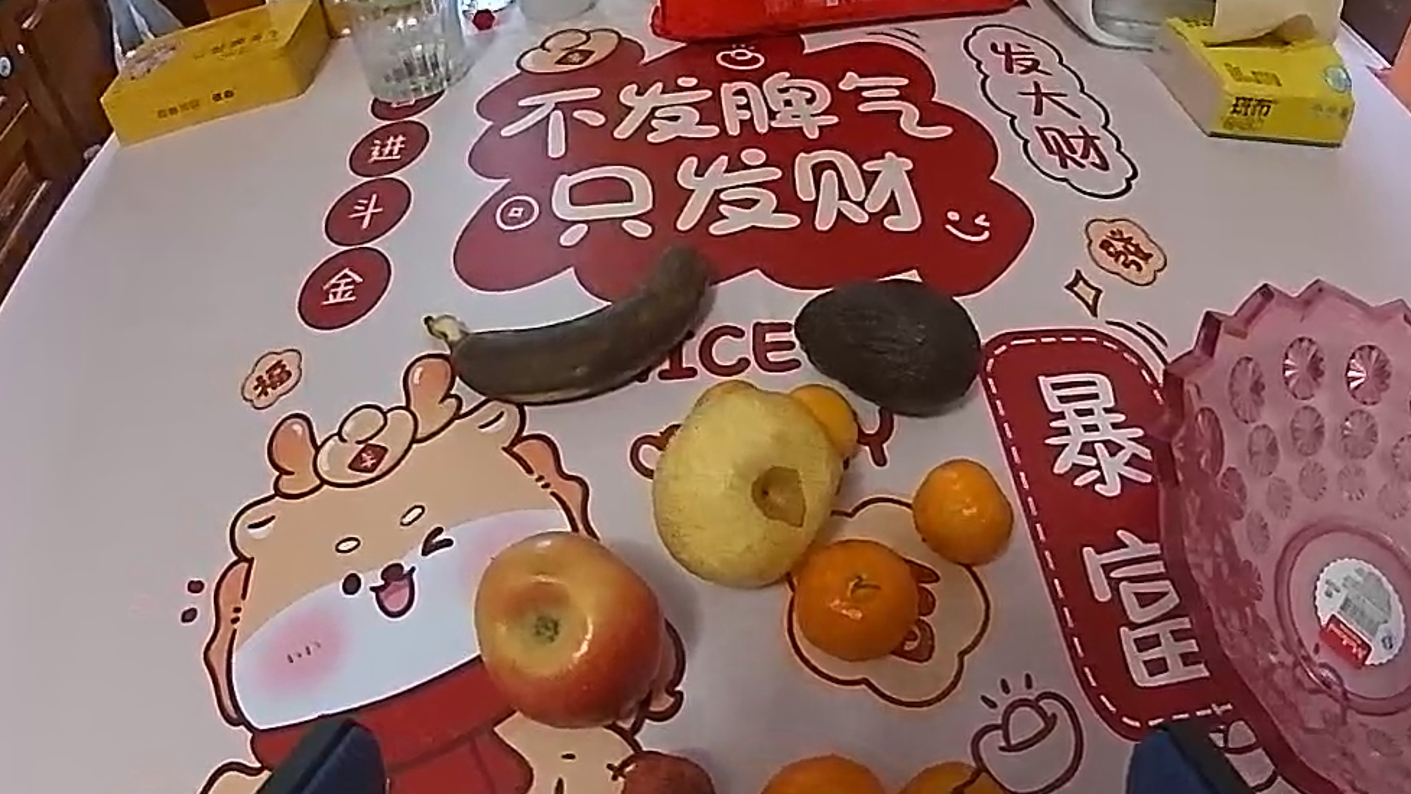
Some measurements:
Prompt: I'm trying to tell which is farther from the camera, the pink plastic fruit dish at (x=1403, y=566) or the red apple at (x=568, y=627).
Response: The pink plastic fruit dish.

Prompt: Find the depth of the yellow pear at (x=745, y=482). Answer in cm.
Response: About 30.4 cm.

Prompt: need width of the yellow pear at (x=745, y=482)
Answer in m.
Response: About 0.064 m.

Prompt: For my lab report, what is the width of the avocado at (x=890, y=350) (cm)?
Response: About 7.8 cm.

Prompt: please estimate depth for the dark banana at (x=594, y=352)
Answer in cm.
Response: About 38.2 cm.

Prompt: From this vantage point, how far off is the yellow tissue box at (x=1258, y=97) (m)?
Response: About 0.501 m.

